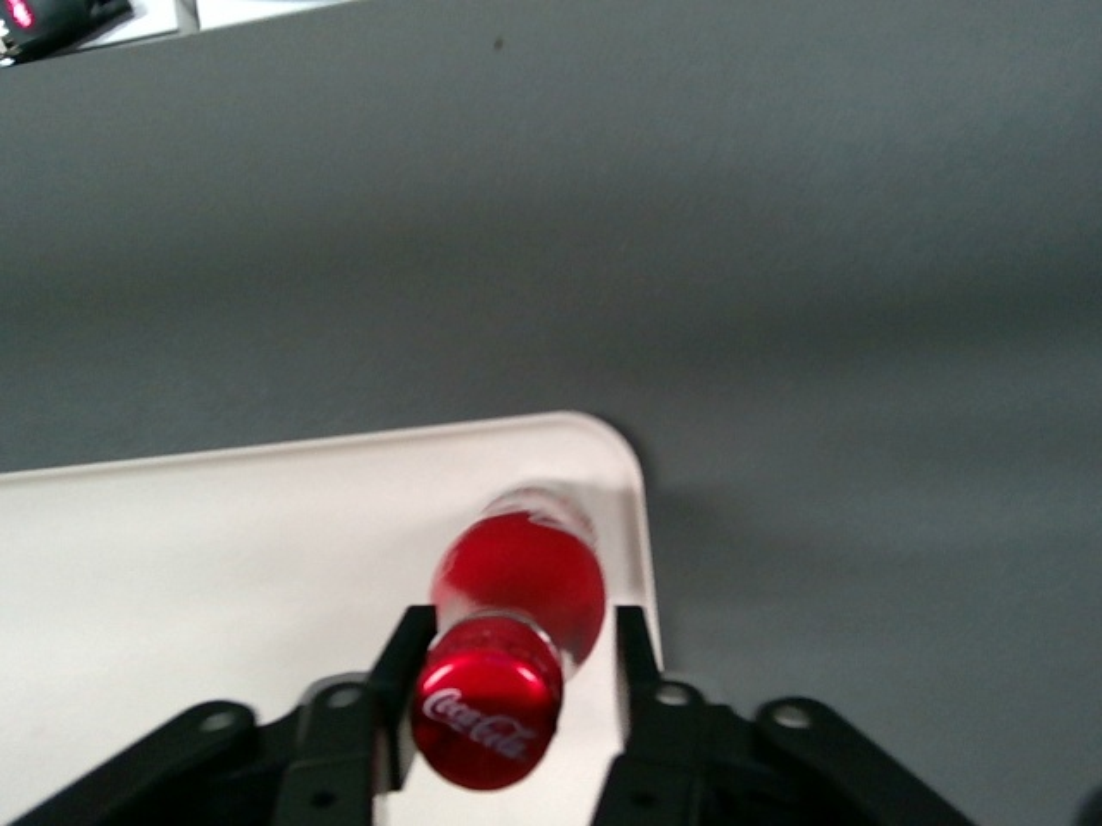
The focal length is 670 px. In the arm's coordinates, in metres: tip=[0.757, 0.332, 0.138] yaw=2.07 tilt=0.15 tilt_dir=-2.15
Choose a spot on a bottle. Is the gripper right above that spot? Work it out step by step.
Bottle: pixel (519, 575)
Going straight down, the gripper lands at: (517, 641)
Gap right in the picture ≈ -0.001 m
Gap up in the picture ≈ 0.012 m
Picture right, in the arm's axes = (cos(yaw), sin(yaw)) = (cos(2.07), sin(2.07)) = (-0.479, 0.878)
Picture up, in the arm's axes = (-sin(yaw), cos(yaw)) = (-0.878, -0.479)
Move = gap right * picture right + gap up * picture up = -0.001 * (-0.479, 0.878) + 0.012 * (-0.878, -0.479) = (-0.010, -0.007) m
New position = tip + move = (0.757, 0.332) + (-0.010, -0.007) = (0.747, 0.325) m
Length of the move = sqrt((-0.010)^2 + (-0.007)^2) = 0.012 m
Lined up (within 0.02 m)? 0.012 < 0.02, so yes
